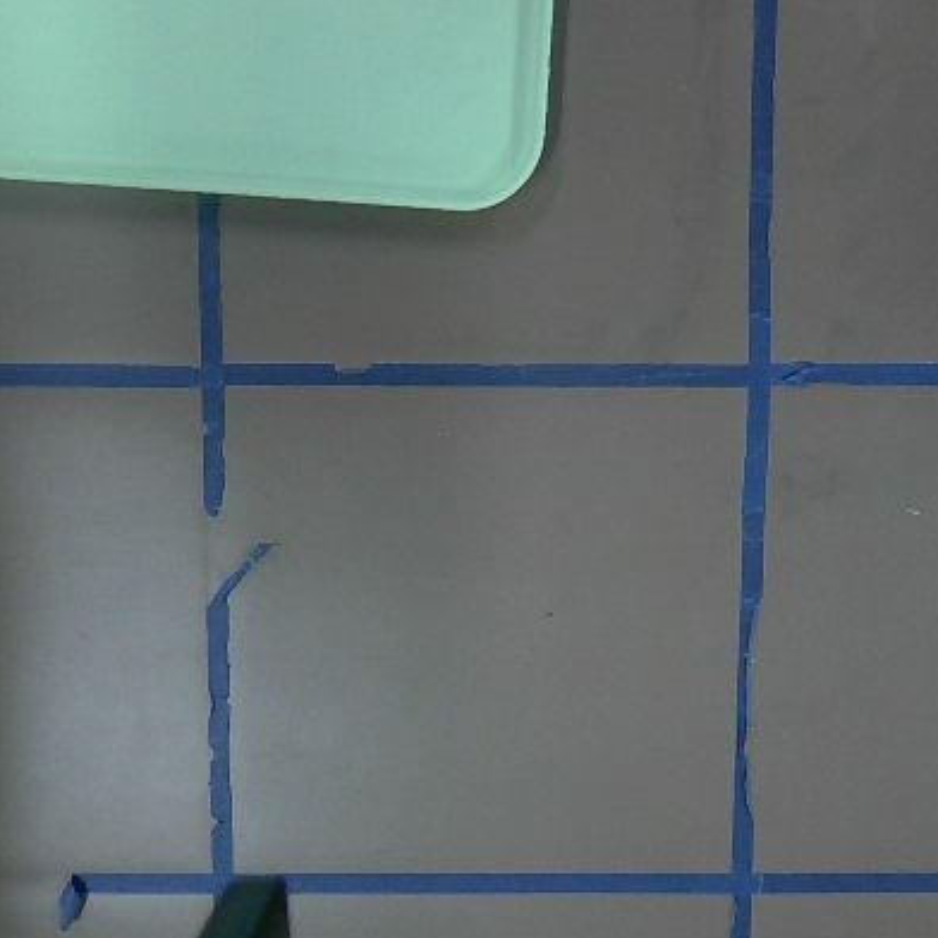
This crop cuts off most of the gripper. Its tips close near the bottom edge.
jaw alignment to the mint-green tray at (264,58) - Left 13.0 cm and up 21.0 cm.
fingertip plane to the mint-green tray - 32.8 cm.
